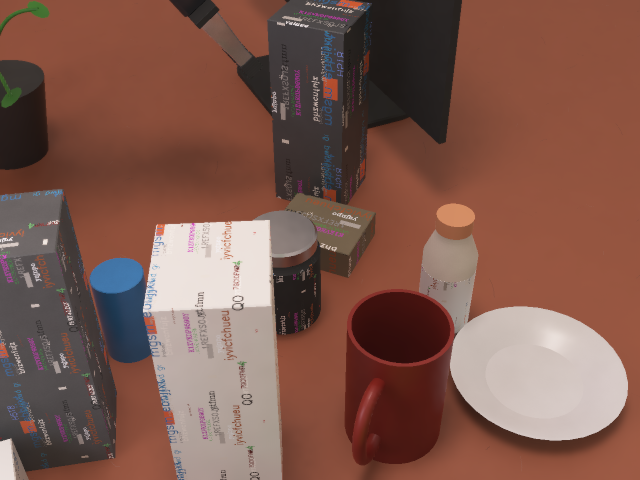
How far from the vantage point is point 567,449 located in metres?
0.603

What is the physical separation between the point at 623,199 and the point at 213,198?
44.2 centimetres

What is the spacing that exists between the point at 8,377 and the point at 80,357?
50 millimetres

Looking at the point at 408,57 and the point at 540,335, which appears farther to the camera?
the point at 408,57

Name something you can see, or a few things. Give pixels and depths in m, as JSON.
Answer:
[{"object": "plate", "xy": [538, 373], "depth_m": 0.656}, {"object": "cylinder", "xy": [121, 308], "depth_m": 0.630}]

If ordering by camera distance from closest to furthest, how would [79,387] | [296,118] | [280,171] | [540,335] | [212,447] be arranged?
[212,447] → [79,387] → [540,335] → [296,118] → [280,171]

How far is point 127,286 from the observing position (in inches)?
24.57

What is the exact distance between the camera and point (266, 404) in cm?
48.4

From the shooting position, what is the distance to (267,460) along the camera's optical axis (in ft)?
1.709

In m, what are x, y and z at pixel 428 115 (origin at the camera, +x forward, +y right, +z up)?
(0.784, 0.108, 0.124)

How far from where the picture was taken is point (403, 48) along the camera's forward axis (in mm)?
793

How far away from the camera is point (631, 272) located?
0.758 metres

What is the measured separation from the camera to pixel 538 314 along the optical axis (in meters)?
0.691

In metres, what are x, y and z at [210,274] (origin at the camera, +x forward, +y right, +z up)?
(0.449, -0.062, -0.020)

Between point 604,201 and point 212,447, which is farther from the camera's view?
point 604,201

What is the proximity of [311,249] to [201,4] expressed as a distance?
22.7cm

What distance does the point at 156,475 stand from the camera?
58.7 cm

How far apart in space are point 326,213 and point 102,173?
0.912 ft
